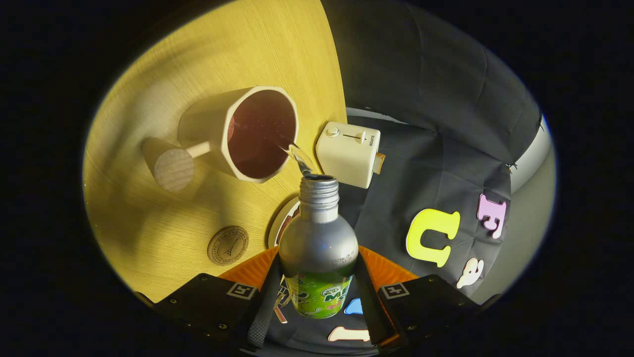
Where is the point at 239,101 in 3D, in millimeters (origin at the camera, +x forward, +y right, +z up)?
(78, -49, 58)

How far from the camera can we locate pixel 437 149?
772 mm

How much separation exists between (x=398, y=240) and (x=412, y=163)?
0.462 meters

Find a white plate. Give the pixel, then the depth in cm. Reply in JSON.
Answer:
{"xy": [280, 219], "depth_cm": 33.0}

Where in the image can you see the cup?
(243, 133)

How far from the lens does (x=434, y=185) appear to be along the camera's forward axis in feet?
2.298

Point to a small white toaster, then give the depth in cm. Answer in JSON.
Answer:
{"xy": [348, 153], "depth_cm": 40.1}

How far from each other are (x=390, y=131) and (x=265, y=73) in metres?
0.860

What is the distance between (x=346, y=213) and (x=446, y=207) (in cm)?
53.6

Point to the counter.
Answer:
[163,218]

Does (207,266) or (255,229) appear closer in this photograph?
(207,266)

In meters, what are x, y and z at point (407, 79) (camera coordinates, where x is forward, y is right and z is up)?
(0.561, 0.437, 0.612)

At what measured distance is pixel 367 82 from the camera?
2.245ft

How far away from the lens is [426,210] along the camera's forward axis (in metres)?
0.660

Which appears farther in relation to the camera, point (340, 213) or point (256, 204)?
point (340, 213)

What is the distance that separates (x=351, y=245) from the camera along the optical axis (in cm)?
10.8

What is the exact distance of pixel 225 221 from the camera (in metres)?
0.219

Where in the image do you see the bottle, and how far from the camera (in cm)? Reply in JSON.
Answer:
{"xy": [318, 248], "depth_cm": 9.8}

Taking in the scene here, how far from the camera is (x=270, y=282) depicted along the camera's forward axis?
8.4cm

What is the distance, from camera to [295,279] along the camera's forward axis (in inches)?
4.08

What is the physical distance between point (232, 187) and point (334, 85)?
45.5 centimetres

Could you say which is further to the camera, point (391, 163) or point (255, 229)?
point (391, 163)

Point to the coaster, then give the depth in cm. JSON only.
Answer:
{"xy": [228, 245], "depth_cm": 22.6}
